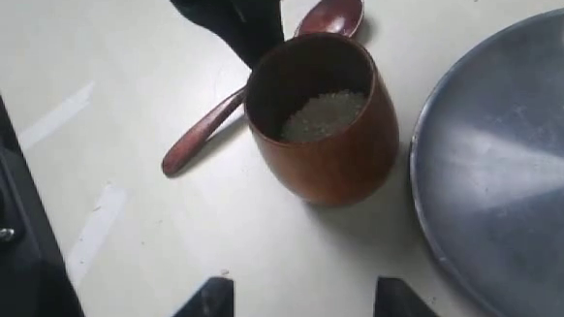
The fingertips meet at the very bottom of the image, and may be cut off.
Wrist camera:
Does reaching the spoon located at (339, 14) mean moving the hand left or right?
Hmm, right.

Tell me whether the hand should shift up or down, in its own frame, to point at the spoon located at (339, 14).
Go up.

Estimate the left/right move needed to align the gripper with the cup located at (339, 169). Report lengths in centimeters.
1.6 cm to the right.

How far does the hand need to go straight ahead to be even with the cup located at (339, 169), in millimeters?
The cup located at (339, 169): 107 mm.

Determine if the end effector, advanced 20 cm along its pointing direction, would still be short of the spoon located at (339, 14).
yep

